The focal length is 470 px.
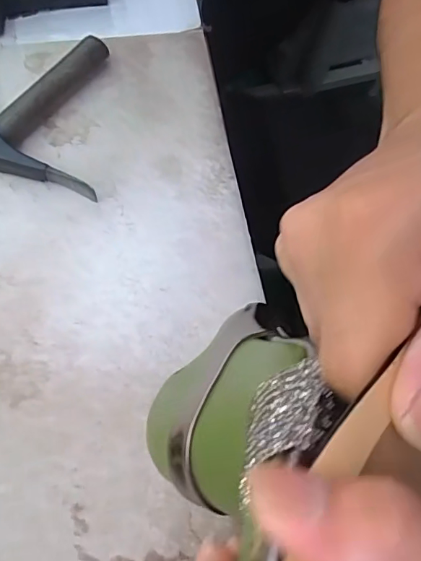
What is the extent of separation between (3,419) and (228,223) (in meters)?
0.216

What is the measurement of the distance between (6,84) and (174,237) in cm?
19.1

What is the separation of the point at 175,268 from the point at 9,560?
0.226 metres

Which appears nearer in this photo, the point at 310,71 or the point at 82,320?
the point at 82,320

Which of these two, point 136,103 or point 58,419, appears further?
point 136,103

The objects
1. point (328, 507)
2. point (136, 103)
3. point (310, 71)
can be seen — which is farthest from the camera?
point (310, 71)

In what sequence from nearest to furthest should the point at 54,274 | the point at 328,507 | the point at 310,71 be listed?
the point at 328,507 → the point at 54,274 → the point at 310,71

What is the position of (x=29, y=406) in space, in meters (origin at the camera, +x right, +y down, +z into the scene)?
(-0.128, 0.088, 0.315)

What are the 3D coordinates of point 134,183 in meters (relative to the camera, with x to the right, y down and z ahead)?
(-0.061, -0.076, 0.359)

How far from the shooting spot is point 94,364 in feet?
1.068

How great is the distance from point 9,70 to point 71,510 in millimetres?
345

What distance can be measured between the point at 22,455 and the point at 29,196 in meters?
0.192

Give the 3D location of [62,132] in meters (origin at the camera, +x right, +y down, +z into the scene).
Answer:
(-0.121, -0.119, 0.365)

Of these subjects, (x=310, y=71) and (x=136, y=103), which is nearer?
(x=136, y=103)

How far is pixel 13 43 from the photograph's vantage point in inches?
14.99

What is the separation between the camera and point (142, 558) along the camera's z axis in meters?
0.299

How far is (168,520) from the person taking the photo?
1.004ft

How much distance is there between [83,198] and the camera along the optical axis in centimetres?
35.3

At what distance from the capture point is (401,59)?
9.26 inches

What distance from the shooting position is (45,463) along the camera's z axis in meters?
0.307

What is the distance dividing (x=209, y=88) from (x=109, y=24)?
107 mm

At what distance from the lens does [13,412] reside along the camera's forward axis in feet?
1.024

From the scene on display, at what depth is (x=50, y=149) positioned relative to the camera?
363 mm
